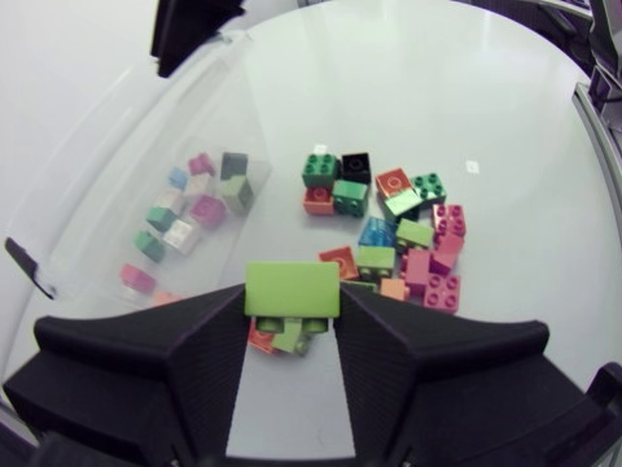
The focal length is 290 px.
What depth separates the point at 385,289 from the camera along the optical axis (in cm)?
23.0

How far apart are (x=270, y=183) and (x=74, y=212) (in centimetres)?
24.0

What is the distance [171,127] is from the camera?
0.173 meters

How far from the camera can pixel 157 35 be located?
201 mm

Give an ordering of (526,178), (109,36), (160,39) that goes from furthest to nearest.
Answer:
(109,36), (526,178), (160,39)

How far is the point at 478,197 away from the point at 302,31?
599 mm

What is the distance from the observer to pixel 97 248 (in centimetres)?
13.3

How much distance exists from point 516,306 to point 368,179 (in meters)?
0.205

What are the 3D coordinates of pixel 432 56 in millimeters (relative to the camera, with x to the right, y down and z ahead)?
(233, -323, 443)

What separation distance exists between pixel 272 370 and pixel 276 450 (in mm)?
78

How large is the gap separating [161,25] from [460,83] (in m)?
0.432

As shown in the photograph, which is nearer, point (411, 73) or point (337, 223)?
point (337, 223)

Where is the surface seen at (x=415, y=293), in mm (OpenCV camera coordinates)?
(93, 54, 247)

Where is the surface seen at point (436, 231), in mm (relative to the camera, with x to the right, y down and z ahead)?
(118, 0, 260)

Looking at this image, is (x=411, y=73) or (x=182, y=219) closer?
(x=182, y=219)

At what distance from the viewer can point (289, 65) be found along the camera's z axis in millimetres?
516

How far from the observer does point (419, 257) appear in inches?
9.34

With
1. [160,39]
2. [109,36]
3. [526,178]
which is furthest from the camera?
[109,36]

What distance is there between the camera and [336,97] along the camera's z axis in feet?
1.391

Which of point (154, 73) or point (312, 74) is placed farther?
point (312, 74)

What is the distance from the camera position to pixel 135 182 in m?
0.153

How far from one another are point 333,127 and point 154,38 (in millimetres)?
260

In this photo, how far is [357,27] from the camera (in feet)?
1.853
